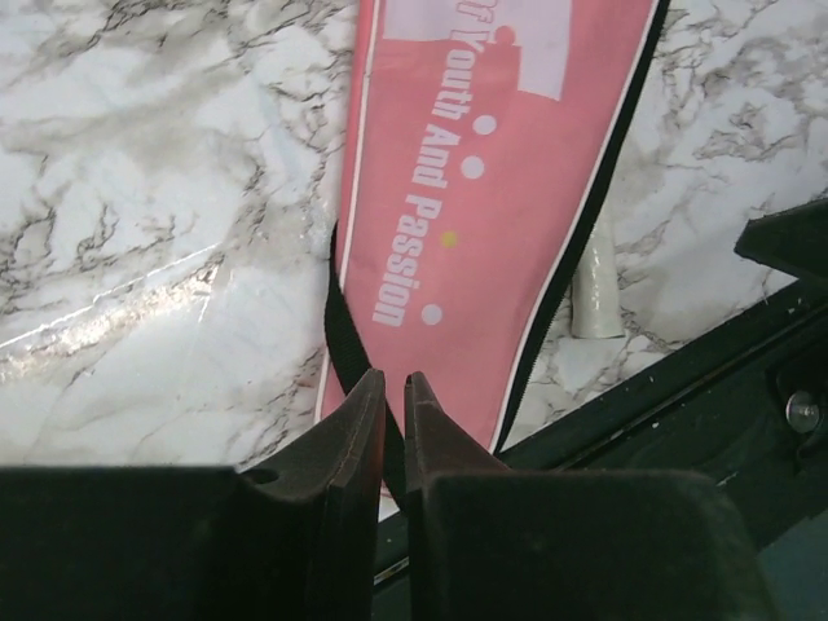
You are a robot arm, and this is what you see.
Q: My fingers vs the pale racket handle located at (598,291): how far apart, left to right? A rough figure will do.
A: right by 11 centimetres
Q: What's the z-distance of the pale racket handle located at (598,291) from the camera? A rough figure will do.
A: roughly 30 centimetres
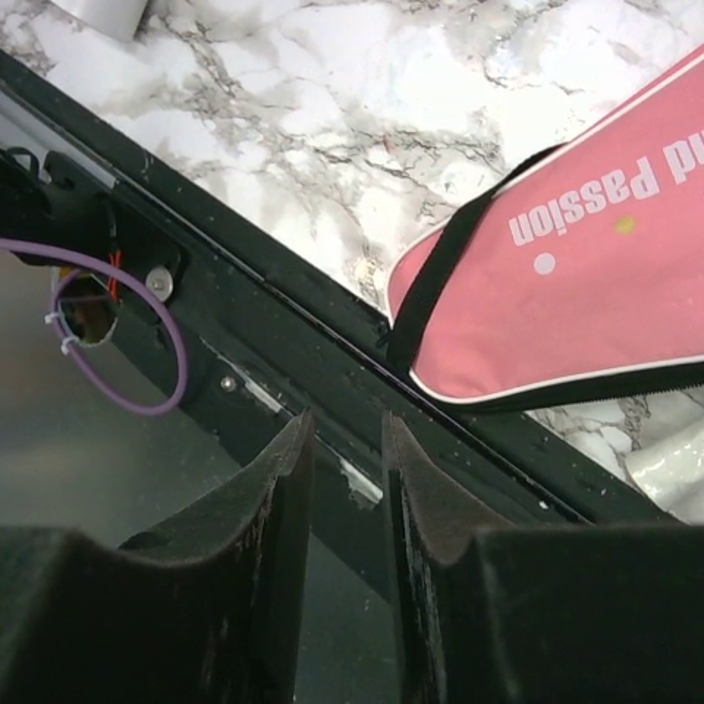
Q: My fingers vs the pink bag located at (659,263): how far apart, left to right? A rough figure will do.
A: right by 13 centimetres
Q: What's the z-distance of the pink bag located at (659,263) from the camera? A rough figure will do.
A: roughly 25 centimetres
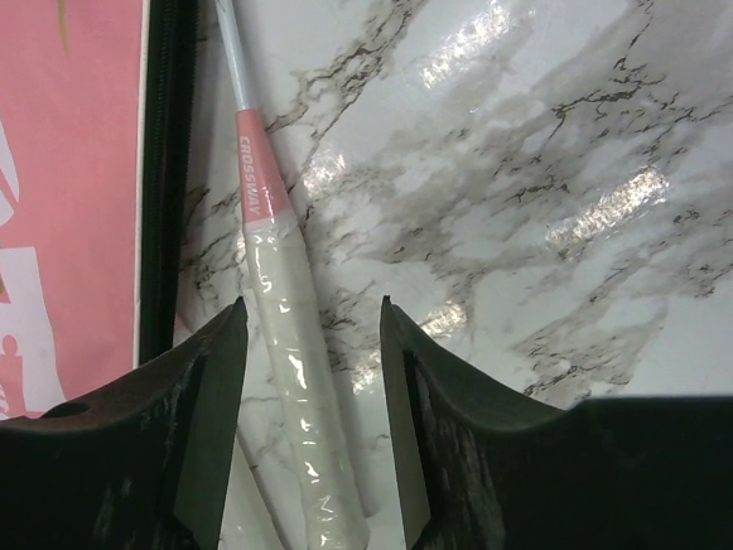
Q: My fingers vs the racket handle located at (292,375): how far apart, left to right? A rough figure will do.
A: left by 1 centimetre
Q: What's the z-distance of the racket handle located at (292,375) from the camera? A rough figure will do.
A: roughly 22 centimetres
